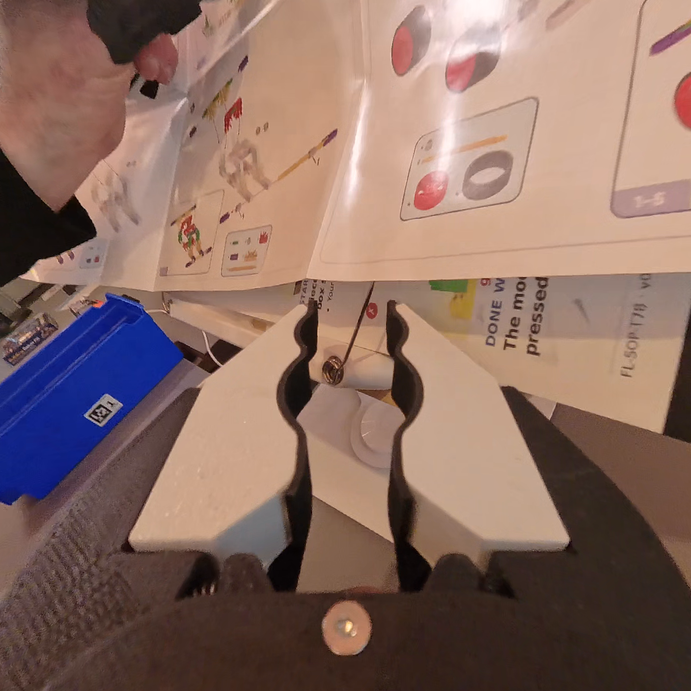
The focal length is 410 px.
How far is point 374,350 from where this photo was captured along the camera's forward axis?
0.16m

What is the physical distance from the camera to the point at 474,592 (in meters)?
0.06

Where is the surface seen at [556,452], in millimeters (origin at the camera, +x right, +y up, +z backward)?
(40, -20, -78)

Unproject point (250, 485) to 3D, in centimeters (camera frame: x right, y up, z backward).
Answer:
(-1.6, -2.4, -7.2)

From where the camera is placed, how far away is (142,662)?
4.7 cm

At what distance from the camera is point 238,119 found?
9.18 inches

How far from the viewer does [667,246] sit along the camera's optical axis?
86 mm

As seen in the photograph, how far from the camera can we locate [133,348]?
0.59 meters

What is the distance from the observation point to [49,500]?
55.2cm

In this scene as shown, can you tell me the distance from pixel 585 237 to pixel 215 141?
0.23 meters

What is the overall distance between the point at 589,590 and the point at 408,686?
30 mm

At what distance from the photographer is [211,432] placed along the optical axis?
0.268ft

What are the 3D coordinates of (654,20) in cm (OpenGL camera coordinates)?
(7.0, 7.4, -9.2)

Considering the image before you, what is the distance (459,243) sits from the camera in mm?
126

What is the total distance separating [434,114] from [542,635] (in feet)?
0.48
